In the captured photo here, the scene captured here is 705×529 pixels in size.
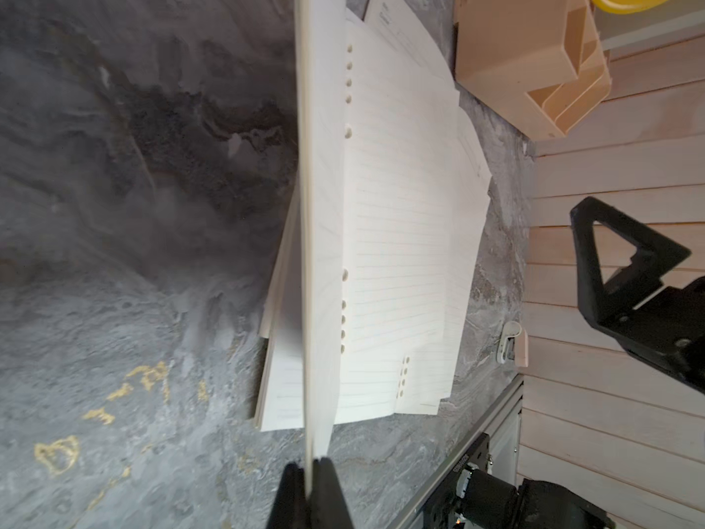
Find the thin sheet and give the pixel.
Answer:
(319,238)

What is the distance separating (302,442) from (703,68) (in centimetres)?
71.4

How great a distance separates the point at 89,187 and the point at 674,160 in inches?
29.13

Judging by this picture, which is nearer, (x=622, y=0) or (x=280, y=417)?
(x=280, y=417)

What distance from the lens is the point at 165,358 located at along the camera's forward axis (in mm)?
150

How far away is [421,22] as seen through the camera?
0.312m

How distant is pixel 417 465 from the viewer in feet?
1.233

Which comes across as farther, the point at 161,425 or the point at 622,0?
the point at 622,0

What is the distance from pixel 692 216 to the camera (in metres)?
0.568

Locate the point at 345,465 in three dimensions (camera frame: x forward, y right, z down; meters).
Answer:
(0.269, -0.007, 0.156)

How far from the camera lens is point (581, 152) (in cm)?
63.7

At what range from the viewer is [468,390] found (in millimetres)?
484

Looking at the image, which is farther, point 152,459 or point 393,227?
point 393,227

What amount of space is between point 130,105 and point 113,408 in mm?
124

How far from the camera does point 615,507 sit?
2.112 ft

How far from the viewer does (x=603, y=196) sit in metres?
0.624

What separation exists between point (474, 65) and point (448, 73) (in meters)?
0.024

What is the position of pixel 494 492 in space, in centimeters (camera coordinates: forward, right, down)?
(44.2, 17.9, 27.5)
